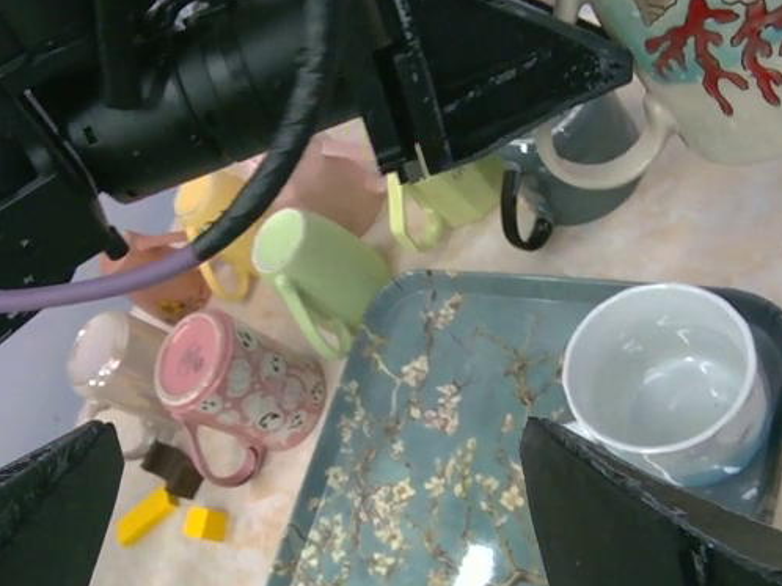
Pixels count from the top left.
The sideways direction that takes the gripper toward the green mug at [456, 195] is right.
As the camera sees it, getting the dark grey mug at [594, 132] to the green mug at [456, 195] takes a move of 6.6 centimetres to the left, 1.6 centimetres down and 10.9 centimetres forward.
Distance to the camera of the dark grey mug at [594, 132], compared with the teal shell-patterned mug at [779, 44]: farther.
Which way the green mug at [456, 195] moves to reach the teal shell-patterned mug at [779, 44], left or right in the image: right.
